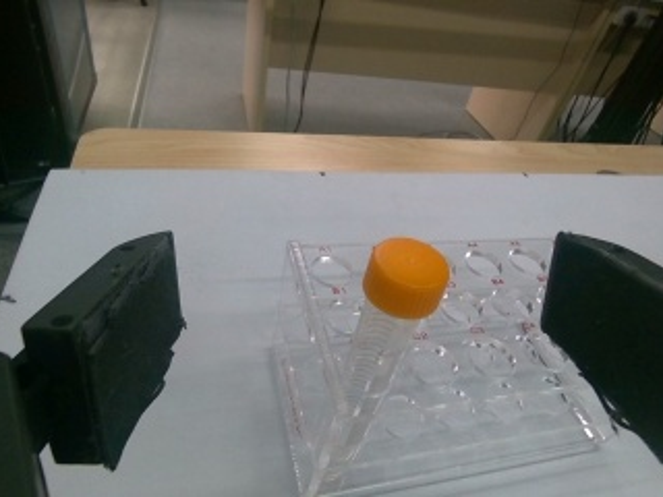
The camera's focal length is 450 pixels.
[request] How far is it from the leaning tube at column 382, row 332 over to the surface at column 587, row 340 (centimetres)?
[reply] Around 5.0 cm.
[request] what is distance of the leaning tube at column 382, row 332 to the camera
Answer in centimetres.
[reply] Close to 12.4 cm.
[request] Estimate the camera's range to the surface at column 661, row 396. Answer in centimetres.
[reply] Estimated at 7.4 cm.
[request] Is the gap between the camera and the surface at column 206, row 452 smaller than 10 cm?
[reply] No.
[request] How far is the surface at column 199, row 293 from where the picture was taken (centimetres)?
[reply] Roughly 25.2 cm from the viewpoint.
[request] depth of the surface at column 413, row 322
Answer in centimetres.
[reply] The surface at column 413, row 322 sits about 11.9 cm away.
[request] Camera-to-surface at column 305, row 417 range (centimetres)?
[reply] Approximately 19.1 cm.
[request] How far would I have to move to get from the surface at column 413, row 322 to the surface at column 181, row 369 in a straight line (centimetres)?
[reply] They're about 14.0 cm apart.
